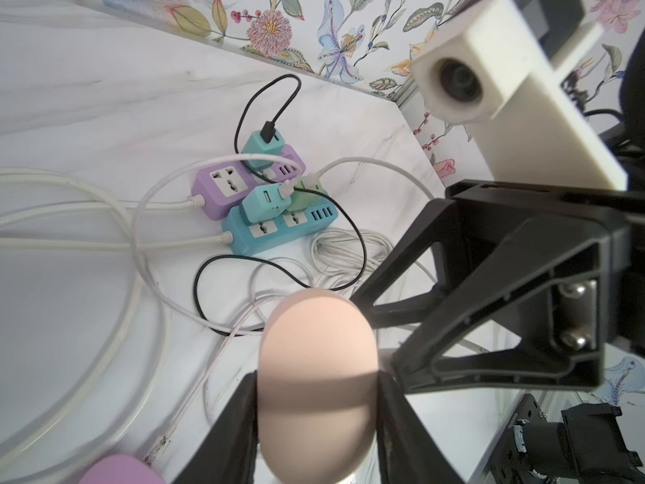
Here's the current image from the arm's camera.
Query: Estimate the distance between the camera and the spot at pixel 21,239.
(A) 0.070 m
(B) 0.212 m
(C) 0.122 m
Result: B
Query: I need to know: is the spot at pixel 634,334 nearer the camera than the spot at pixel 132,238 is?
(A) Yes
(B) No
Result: A
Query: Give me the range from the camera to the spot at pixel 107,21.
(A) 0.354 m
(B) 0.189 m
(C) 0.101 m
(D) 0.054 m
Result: A
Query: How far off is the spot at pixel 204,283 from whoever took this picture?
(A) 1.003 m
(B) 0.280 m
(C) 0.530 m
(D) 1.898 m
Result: B
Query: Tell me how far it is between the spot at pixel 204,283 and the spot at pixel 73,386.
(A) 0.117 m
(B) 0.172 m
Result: A
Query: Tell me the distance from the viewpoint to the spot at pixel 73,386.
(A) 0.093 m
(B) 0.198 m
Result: B
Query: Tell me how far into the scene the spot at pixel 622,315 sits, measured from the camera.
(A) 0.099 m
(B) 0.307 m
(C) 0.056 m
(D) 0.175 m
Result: A
